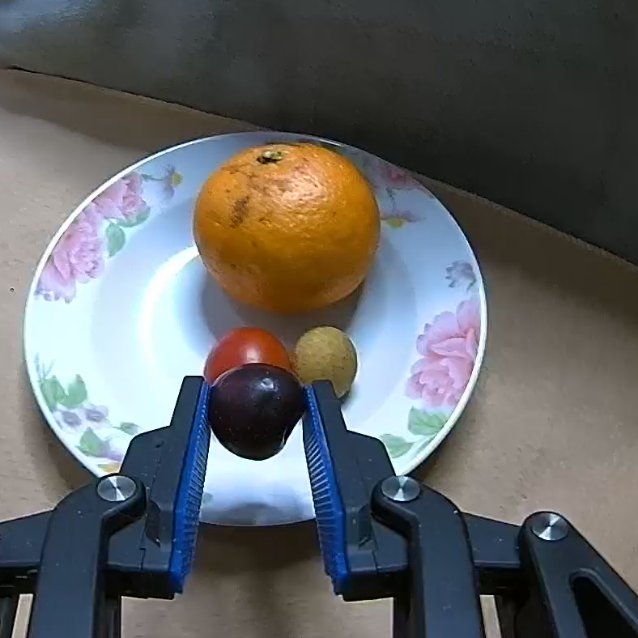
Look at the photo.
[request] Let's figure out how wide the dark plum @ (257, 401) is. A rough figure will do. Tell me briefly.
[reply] 21 mm or so.
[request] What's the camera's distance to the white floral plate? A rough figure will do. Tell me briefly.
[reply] Roughly 207 mm.
